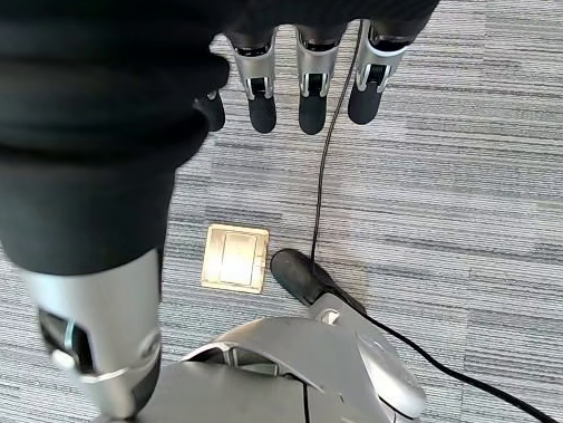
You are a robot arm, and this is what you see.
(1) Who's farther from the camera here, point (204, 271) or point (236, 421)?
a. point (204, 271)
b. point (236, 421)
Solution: a. point (204, 271)
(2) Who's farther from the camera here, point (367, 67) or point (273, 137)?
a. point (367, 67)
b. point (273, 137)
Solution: b. point (273, 137)
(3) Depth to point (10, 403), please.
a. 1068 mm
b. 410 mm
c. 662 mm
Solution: c. 662 mm
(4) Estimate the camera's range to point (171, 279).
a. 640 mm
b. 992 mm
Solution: a. 640 mm
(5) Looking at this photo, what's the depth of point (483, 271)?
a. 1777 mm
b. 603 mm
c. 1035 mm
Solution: b. 603 mm
